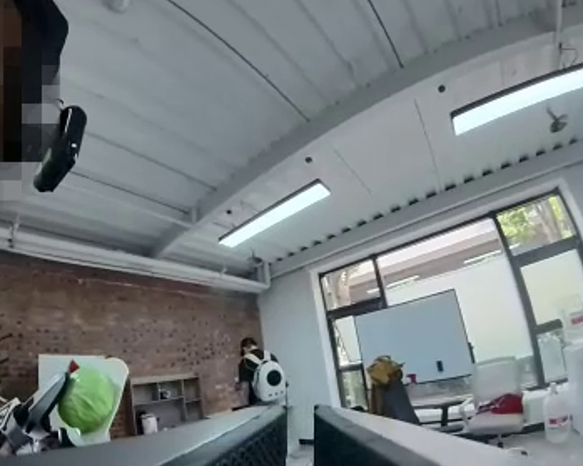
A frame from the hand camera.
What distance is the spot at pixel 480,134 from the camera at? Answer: 2.000 metres
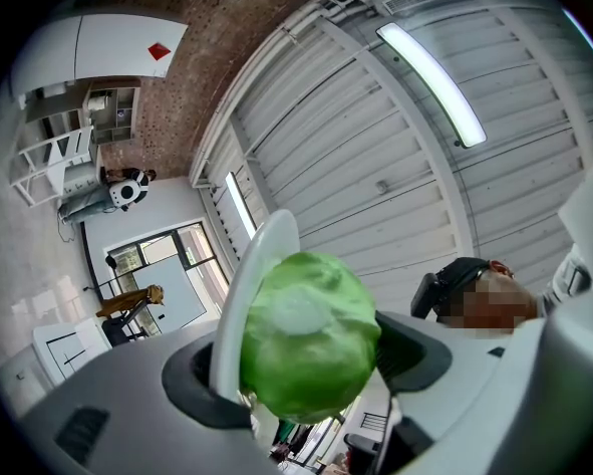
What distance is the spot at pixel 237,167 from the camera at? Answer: 2.475 metres
